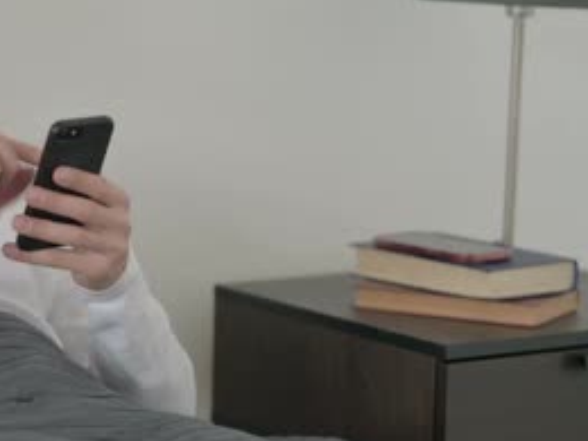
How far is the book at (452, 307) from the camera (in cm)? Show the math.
Edges: (354, 300), (577, 310)
Real size ≈ 31.0 cm
Apparent size = √((577 − 354)² + (310 − 300)²) = 223 px
Focal length ≈ 1770 px
Distance = focal length × real size ÷ apparent size = 1770 × 31.0 ÷ 223 = 246.1 cm
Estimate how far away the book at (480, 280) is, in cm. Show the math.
Edges: (355, 269), (577, 277)
Real size ≈ 30.9 cm
Apparent size = √((577 − 355)² + (277 − 269)²) = 222 px
Distance = focal length × real size ÷ apparent size = 1770 × 30.9 ÷ 222 = 246.4 cm
